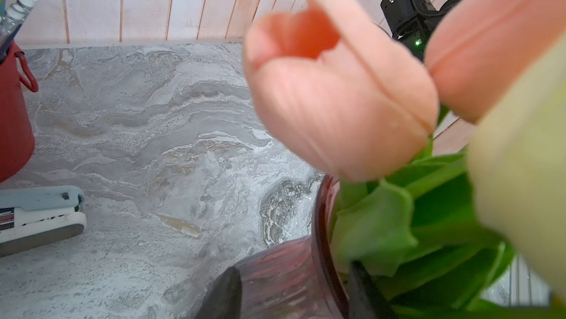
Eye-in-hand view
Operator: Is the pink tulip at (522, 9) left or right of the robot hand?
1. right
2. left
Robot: 1. right
